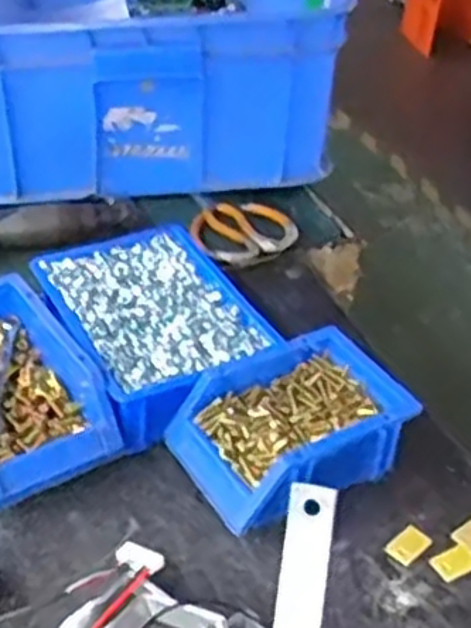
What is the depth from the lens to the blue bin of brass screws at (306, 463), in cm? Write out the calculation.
Edges: (185, 470), (399, 382)
Physical size parallel to the image plane ≈ 17.0 cm
Size in pixels = √((399 - 185)² + (470 - 382)²) = 231 px
Focal length ≈ 880 px
Distance = focal length · physical size / size in pixels = 880 · 17.0 / 231 = 64.8 cm
